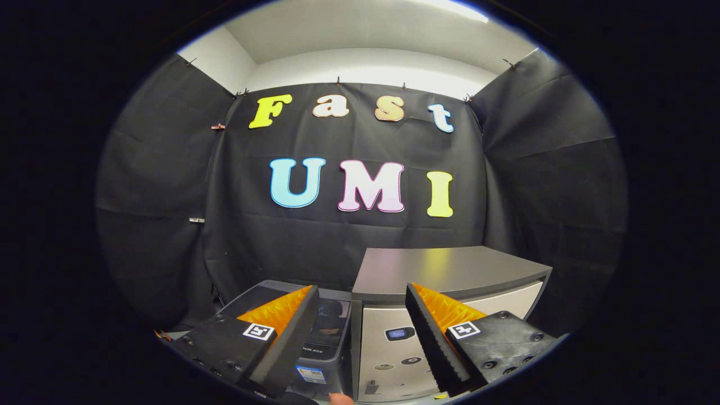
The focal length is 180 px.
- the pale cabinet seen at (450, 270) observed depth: 30.9 cm
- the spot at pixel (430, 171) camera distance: 102.0 cm
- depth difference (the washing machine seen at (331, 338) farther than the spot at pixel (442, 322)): 27.3 cm
